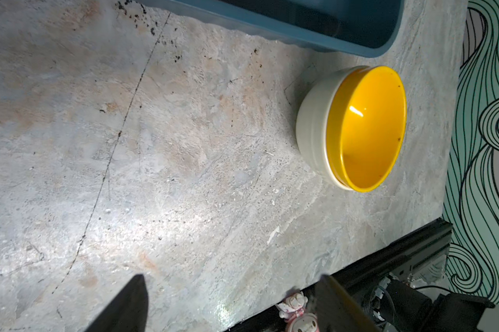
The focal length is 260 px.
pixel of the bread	not in view
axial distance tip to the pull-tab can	not in this picture
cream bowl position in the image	(312, 127)
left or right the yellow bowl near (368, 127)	right
